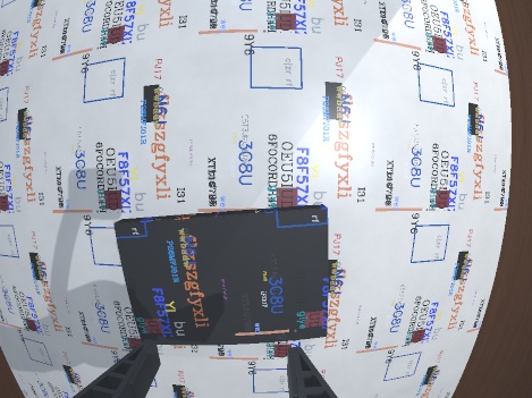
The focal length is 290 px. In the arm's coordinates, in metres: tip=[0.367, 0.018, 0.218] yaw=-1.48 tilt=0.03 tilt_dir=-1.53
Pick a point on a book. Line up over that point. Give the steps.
Book: at (228, 276)
Where the gripper would land: (235, 270)
Gap right in the image ≈ -0.007 m
Gap up in the image ≈ -0.005 m
Image right, in the arm's axes = (cos(yaw), sin(yaw)) = (cos(-1.48), sin(-1.48)) = (0.091, -0.996)
Image up, in the arm's axes = (-sin(yaw), cos(yaw)) = (0.996, 0.091)
Move = gap right × image right + gap up × image up = -0.007 × (0.091, -0.996) + (-0.005) × (0.996, 0.091) = (-0.006, 0.007) m
Goal = tip + move = (0.367, 0.018) + (-0.006, 0.007) = (0.361, 0.025) m
Distance to move = √((-0.006)² + 0.007²) = 0.009 m
Lined up already (within 0.02 m)? 0.009 < 0.02, so yes
